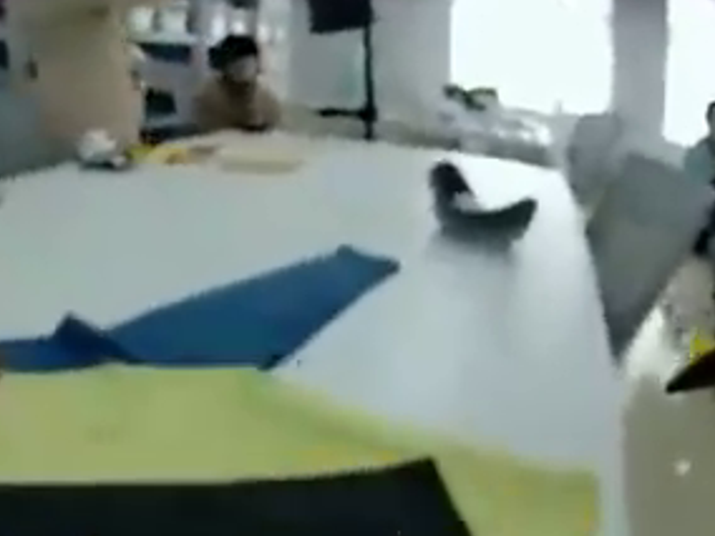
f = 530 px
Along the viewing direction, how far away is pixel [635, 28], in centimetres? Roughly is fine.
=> 440 cm.
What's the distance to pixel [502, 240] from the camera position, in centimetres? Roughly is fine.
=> 78 cm.
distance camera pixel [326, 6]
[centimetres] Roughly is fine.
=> 209 cm.
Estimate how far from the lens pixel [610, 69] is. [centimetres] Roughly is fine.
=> 458 cm.
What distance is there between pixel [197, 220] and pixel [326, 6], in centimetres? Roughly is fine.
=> 170 cm.
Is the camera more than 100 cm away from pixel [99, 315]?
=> No.
